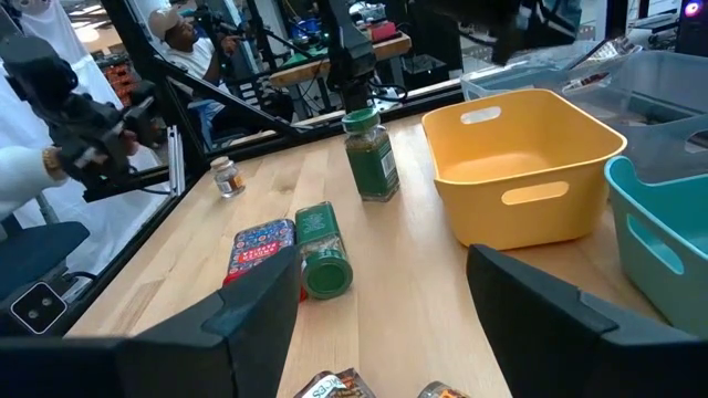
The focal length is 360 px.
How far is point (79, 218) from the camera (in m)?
2.043
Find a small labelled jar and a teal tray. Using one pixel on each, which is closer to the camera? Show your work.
Small labelled jar: pixel (227, 175), depth ~ 60.7 cm
Teal tray: pixel (677, 205), depth ~ 26.3 cm
Comparison: 26.3 < 60.7
Closer to the camera: teal tray
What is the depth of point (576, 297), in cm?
7.0
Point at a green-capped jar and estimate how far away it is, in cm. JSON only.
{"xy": [328, 274], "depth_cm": 31.7}
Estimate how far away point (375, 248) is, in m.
0.377
